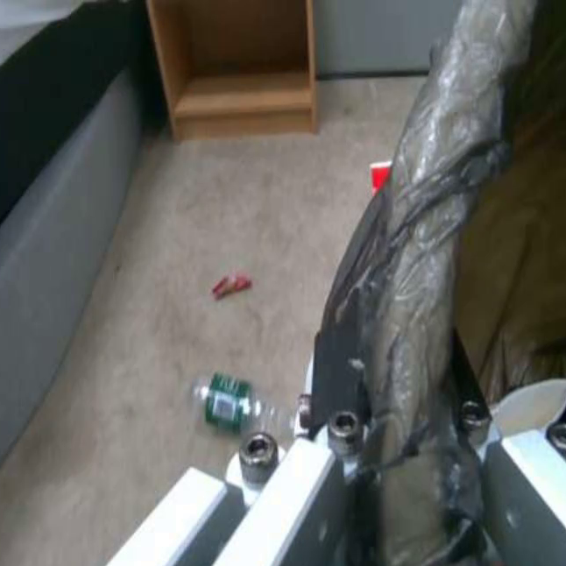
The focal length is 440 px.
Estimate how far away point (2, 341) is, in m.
0.588
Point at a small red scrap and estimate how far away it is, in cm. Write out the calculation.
Location: (234, 283)
Edges: (212, 291), (249, 277)
Span in pixels = √((249 - 212)² + (291 - 277)²) = 40 px
Real span ≈ 7.2 cm
Depth = focal length × real span / span in pixels = 440 × 7.2 / 40 = 79.2 cm
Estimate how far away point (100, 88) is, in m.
0.856
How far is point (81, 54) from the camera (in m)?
0.781
